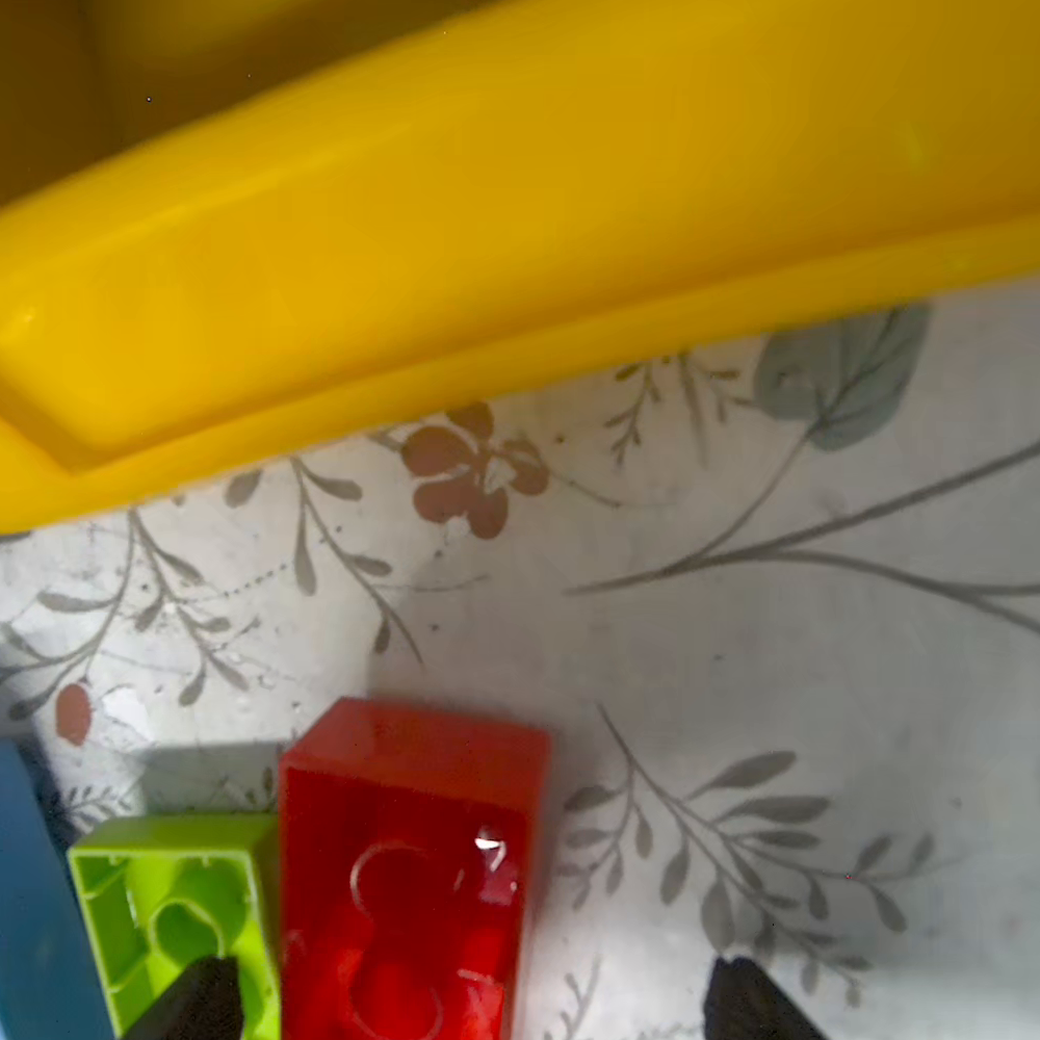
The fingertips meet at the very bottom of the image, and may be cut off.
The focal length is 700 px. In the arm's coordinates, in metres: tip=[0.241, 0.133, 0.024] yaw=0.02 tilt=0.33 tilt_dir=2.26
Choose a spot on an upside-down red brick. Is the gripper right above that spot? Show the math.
Upside-down red brick: at (397, 938)
Where the gripper would land: (485, 999)
Offset right in the image ≈ -0.011 m
Offset up in the image ≈ 0.011 m
Image right, in the arm's axes = (cos(yaw), sin(yaw)) = (cos(0.02), sin(0.02)) = (1.000, 0.020)
Image up, in the arm's axes = (-sin(yaw), cos(yaw)) = (-0.020, 1.000)
Move = offset right × image right + offset up × image up = -0.011 × (1.000, 0.020) + 0.011 × (-0.020, 1.000) = (-0.011, 0.011) m
Target = tip + move = (0.241, 0.133) + (-0.011, 0.011) = (0.230, 0.144) m
Length of the move = √((-0.011)² + 0.011²) = 0.016 m
Lined up (within 0.02 m)? 0.016 < 0.02, so yes
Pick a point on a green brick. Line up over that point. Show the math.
Green brick: at (171, 897)
Where the gripper would land: (485, 999)
Offset right in the image ≈ -0.051 m
Offset up in the image ≈ 0.004 m
Image right, in the arm's axes = (cos(yaw), sin(yaw)) = (cos(0.02), sin(0.02)) = (1.000, 0.020)
Image up, in the arm's axes = (-sin(yaw), cos(yaw)) = (-0.020, 1.000)
Move = offset right × image right + offset up × image up = -0.051 × (1.000, 0.020) + 0.004 × (-0.020, 1.000) = (-0.051, 0.003) m
Target = tip + move = (0.241, 0.133) + (-0.051, 0.003) = (0.190, 0.136) m
Length of the move = √((-0.051)² + 0.003²) = 0.051 m
Lined up already (within 0.02 m)? 0.051 ≥ 0.02, so no
